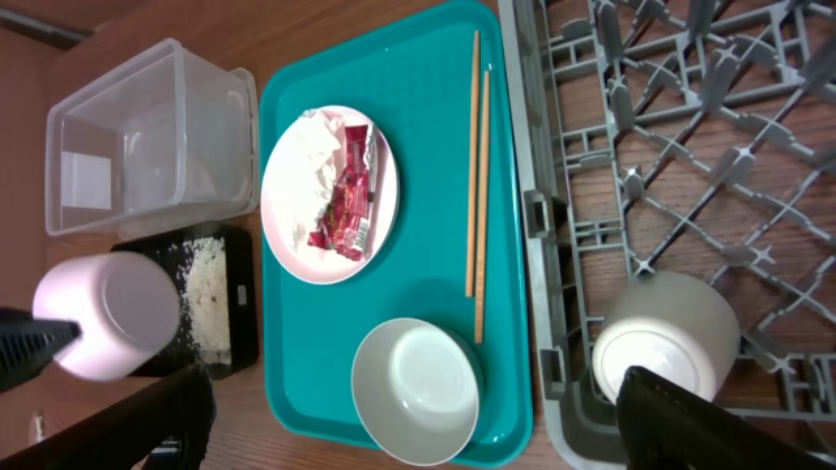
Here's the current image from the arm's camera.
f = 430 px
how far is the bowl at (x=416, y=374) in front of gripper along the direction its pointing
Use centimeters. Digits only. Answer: 23.1
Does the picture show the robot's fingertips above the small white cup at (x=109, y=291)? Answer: no
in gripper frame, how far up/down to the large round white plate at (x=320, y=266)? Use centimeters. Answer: down 15.0
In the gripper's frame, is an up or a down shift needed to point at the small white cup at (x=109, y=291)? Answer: down
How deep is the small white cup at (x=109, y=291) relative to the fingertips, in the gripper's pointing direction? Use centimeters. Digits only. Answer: 22.8
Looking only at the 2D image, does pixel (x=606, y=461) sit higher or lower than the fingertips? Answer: lower
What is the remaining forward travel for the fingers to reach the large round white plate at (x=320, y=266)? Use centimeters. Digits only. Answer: 32.5
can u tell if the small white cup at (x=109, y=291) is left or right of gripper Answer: left
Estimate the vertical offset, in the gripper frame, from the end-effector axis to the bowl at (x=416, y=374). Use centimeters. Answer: down 21.0
